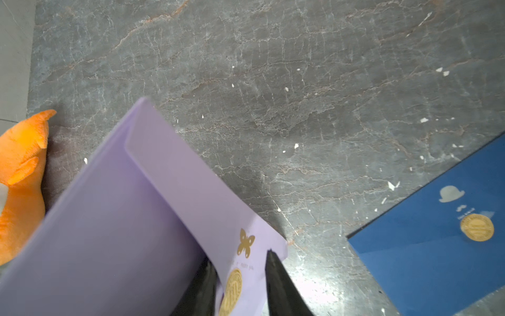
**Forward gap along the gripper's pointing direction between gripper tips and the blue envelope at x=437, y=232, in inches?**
About 2.9in

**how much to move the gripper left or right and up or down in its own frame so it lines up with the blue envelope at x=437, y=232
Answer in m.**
Right by 0.206m, down by 0.062m

